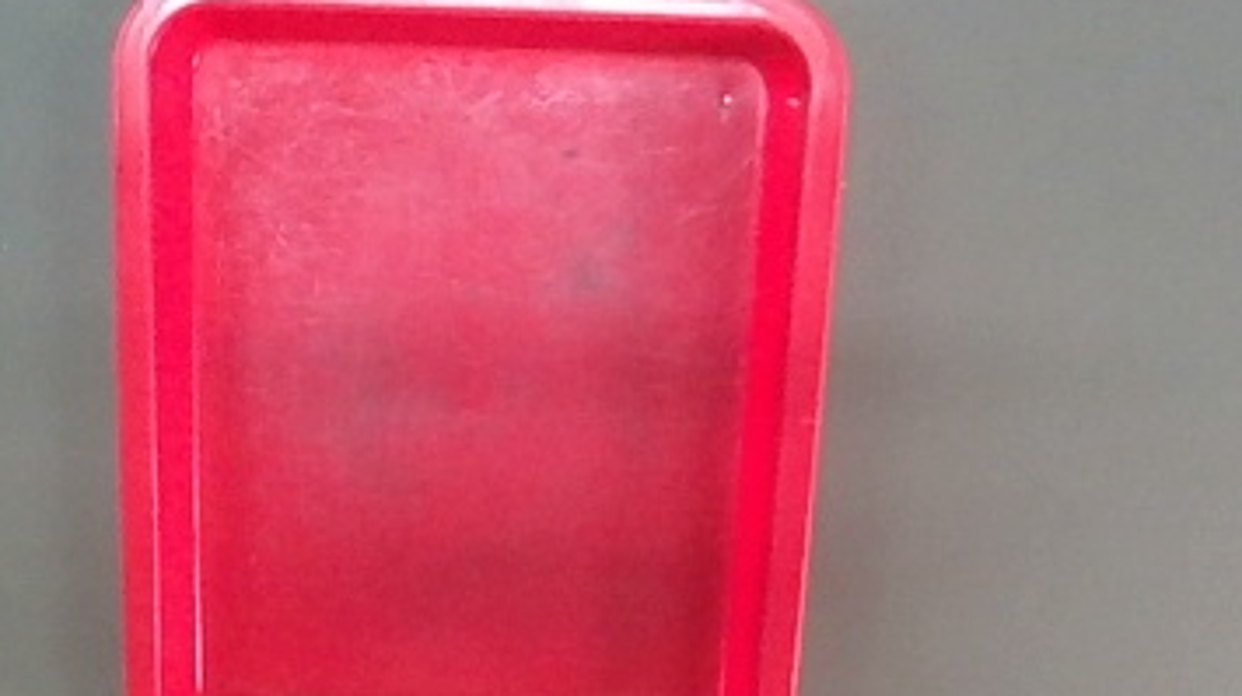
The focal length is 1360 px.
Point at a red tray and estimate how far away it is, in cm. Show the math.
Location: (477, 250)
Endpoints: (120, 393), (815, 415)
Span in the image = sqrt((815 - 120)**2 + (415 - 393)**2) = 695 px
Physical span ~ 26.2 cm
Distance = focal length * physical span / span in the image = 1360 * 26.2 / 695 = 51.3 cm
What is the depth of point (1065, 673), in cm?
55.7
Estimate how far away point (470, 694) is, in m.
0.565
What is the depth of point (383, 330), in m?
0.533
